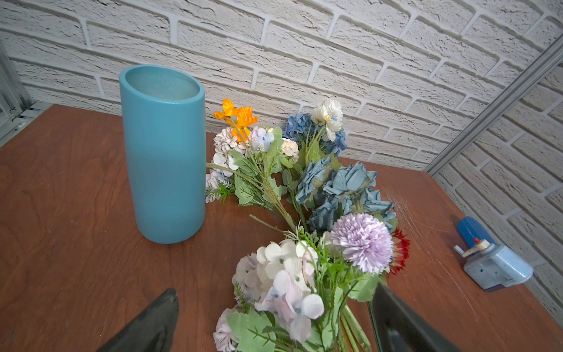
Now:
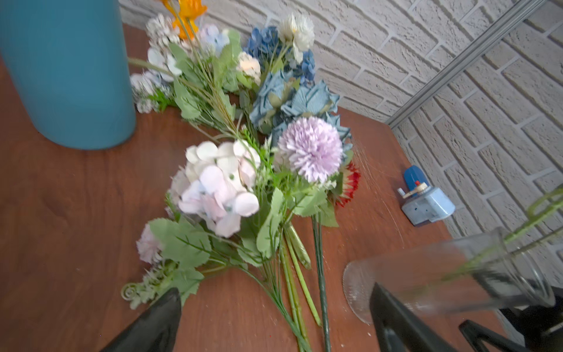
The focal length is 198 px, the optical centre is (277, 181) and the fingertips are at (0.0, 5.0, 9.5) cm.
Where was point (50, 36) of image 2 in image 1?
[167, 180]
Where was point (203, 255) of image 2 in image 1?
[269, 346]
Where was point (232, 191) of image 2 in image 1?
[299, 293]
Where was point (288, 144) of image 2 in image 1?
[341, 240]
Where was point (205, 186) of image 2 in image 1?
[277, 290]
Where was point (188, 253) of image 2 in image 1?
[257, 344]
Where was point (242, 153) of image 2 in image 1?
[303, 253]
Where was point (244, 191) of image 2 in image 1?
[309, 291]
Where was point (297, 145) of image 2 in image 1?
[349, 242]
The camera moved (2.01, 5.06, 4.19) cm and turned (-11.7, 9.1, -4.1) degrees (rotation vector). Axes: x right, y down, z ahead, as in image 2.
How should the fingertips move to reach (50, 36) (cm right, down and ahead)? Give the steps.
Same point in image 1: (167, 180)
Lens distortion: small, but non-square pixels can throw off triangulation
Depth by eye ≈ 15.4 cm
Right of the camera ≈ -17.7 cm
Down from the camera ≈ -10.6 cm
From the fingertips = (right, down, depth) - fingertips = (-17.7, -10.6, 15.4) - (0.0, 5.0, 9.5) = (-17.7, -15.6, 5.9) cm
Between the fingers? no
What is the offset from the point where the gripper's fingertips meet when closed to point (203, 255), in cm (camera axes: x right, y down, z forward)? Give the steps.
Same point in image 1: (269, 346)
Lens distortion: small, but non-square pixels can throw off triangulation
Depth by eye ≈ 20.7 cm
Right of the camera ≈ -7.7 cm
Down from the camera ≈ 7.3 cm
From the fingertips = (right, down, depth) - fingertips = (-7.7, 7.3, 20.7) - (0.0, 5.0, 9.5) = (-7.7, 2.3, 11.2) cm
Between the fingers? no
